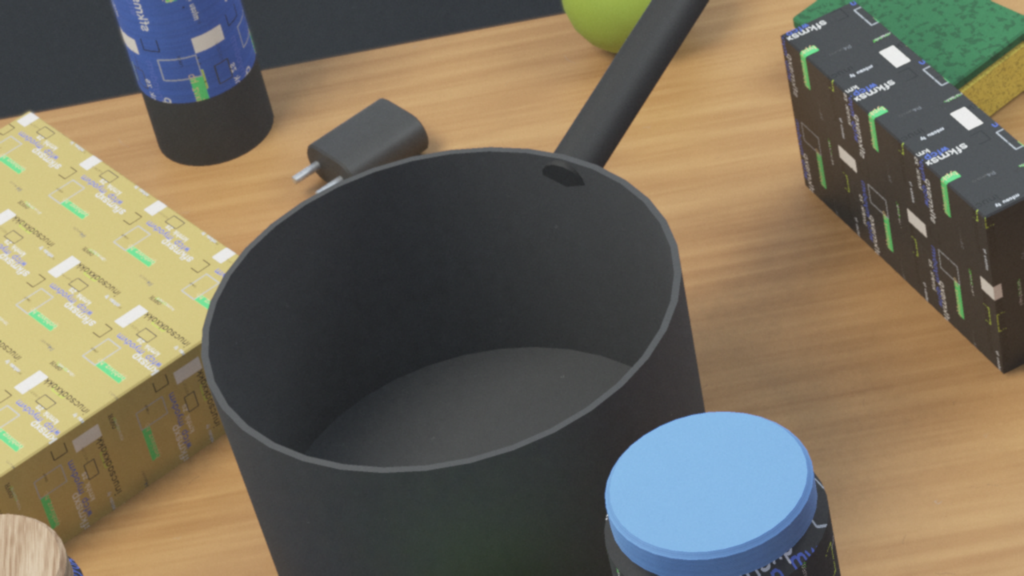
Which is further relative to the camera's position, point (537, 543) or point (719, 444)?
point (537, 543)

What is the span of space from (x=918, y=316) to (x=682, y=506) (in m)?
0.305

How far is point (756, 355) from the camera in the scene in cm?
148.3

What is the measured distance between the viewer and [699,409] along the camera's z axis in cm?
139.0

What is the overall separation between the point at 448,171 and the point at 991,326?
0.242 m

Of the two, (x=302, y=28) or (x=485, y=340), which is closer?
(x=485, y=340)

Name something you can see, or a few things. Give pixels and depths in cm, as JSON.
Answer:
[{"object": "pot", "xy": [459, 350], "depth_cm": 151.1}, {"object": "box", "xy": [914, 173], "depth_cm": 143.6}]

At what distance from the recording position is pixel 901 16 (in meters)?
1.594

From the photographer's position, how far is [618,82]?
144.8 centimetres

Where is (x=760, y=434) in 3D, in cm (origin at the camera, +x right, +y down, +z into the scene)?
(9.1, 5.4, 123.0)

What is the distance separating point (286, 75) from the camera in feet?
5.612

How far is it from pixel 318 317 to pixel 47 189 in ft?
0.613

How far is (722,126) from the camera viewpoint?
161.1 cm

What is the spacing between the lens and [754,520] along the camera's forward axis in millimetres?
1197

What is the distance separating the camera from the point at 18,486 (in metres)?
1.441

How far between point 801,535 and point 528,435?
0.279m

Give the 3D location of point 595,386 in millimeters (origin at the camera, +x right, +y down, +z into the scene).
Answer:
(37, 44, 1481)
